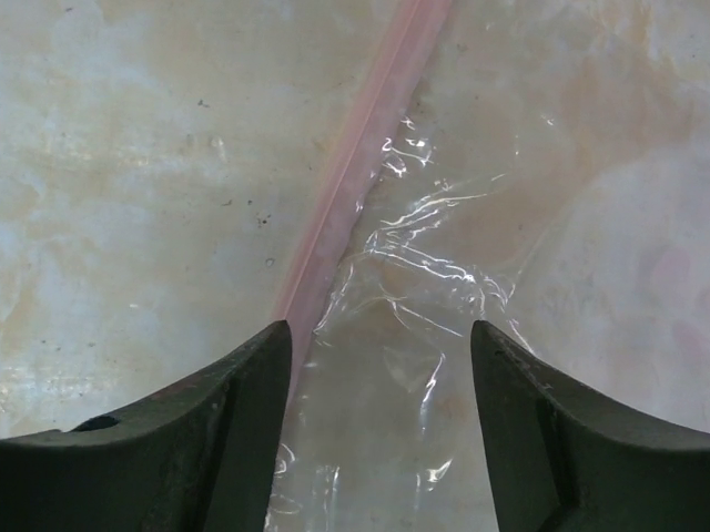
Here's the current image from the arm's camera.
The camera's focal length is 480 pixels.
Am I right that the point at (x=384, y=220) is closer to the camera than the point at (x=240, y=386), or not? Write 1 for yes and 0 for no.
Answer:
0
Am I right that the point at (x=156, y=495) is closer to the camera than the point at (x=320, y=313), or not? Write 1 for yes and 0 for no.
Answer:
1
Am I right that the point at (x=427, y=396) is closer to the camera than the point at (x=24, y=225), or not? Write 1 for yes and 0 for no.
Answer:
0
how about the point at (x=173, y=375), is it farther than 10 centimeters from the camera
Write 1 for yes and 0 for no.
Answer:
1
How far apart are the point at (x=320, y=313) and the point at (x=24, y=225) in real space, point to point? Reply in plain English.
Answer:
8.9 centimeters or so.
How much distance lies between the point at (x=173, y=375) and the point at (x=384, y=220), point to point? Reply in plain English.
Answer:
About 8.5 centimeters apart.
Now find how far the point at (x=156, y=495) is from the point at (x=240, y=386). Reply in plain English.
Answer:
I'd say 3.5 centimeters.
